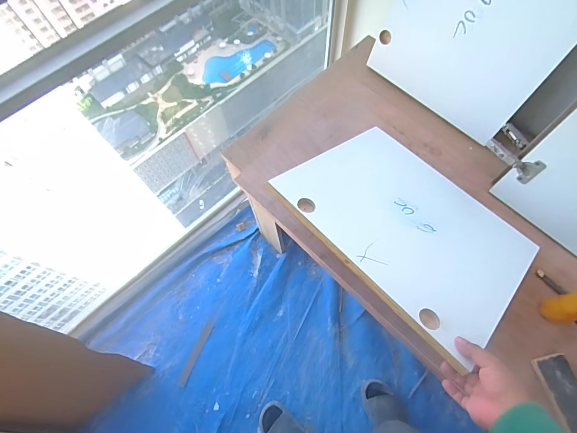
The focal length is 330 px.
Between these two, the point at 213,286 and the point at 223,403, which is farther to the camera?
the point at 213,286

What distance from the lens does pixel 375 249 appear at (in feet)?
2.005

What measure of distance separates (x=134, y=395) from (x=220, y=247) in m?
0.635

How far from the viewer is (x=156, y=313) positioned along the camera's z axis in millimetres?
1355

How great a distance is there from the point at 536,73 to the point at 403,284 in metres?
0.541

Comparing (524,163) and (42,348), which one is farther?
(42,348)

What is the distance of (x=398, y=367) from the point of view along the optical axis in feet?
4.077

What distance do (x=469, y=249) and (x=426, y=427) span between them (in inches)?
33.15

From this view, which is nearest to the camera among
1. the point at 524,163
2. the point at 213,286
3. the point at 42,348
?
the point at 524,163

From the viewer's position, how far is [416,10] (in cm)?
81.0

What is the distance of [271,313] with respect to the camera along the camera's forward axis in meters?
1.332

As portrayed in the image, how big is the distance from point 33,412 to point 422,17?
1.620 meters

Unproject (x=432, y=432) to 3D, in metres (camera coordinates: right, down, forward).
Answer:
(0.493, 0.740, 1.146)

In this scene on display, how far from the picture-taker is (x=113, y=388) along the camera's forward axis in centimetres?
123.1

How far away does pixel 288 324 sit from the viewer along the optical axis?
132.0cm

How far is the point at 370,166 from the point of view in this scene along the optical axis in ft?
2.482

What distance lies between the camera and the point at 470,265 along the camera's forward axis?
0.633 meters

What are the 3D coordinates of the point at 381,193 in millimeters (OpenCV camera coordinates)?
(198, -50, 713)

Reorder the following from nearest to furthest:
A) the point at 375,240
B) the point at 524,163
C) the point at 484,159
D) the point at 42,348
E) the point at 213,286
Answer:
1. the point at 375,240
2. the point at 524,163
3. the point at 484,159
4. the point at 42,348
5. the point at 213,286

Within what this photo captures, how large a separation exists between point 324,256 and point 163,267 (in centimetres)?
90.4

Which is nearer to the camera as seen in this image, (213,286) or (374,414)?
(374,414)

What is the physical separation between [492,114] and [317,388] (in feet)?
3.428

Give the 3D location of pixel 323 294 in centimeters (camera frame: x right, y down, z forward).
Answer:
(14.1, 31.5, 134.7)
